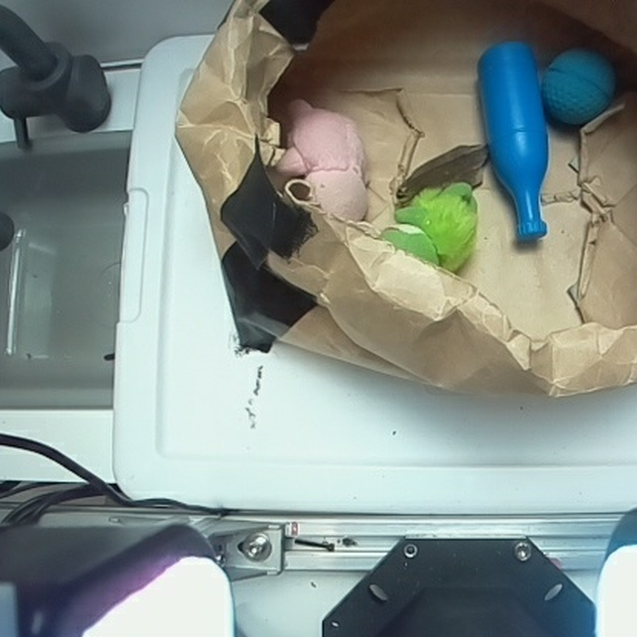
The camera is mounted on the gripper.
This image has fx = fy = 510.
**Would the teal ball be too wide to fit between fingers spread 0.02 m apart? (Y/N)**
Y

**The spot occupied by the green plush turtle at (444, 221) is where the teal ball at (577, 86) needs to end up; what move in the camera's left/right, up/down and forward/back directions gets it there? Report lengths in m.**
left by 0.074 / down by 0.079 / back by 0.009

